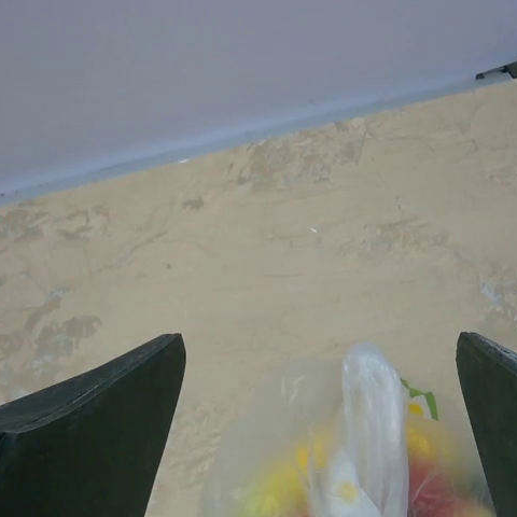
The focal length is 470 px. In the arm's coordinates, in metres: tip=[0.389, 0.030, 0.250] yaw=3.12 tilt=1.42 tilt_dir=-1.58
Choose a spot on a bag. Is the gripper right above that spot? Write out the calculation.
Bag: pixel (339, 449)
Spot straight below the gripper: (345, 434)
Error right in the image ≈ -0.004 m
Error up in the image ≈ -0.006 m
Image right, in the arm's axes = (cos(yaw), sin(yaw)) = (cos(3.12), sin(3.12)) = (-1.000, 0.022)
Image up, in the arm's axes = (-sin(yaw), cos(yaw)) = (-0.022, -1.000)
Move = error right · image right + error up · image up = -0.004 · (-1.000, 0.022) + (-0.006) · (-0.022, -1.000) = (0.004, 0.006) m
New position = tip + move = (0.389, 0.030) + (0.004, 0.006) = (0.393, 0.036) m
Distance to move = √(0.004² + 0.006²) = 0.007 m
Lined up (within 0.02 m)? 0.007 < 0.02, so yes
